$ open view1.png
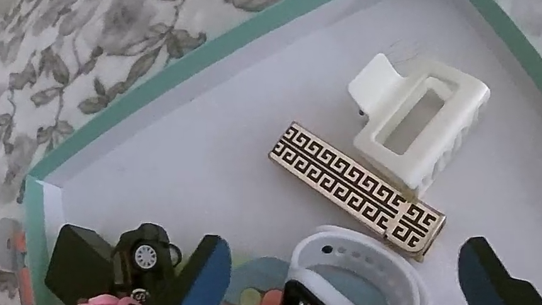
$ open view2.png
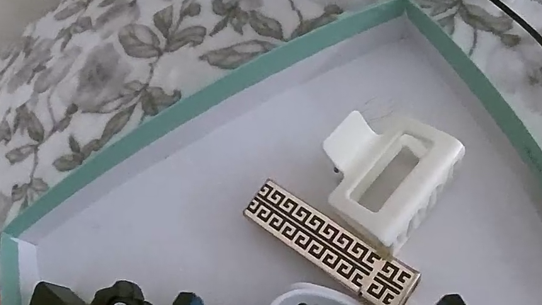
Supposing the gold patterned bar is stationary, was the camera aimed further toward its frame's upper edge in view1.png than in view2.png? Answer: no
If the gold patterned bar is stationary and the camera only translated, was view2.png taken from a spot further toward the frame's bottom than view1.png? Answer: no
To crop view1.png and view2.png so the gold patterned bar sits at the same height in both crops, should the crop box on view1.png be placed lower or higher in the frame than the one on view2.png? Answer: higher
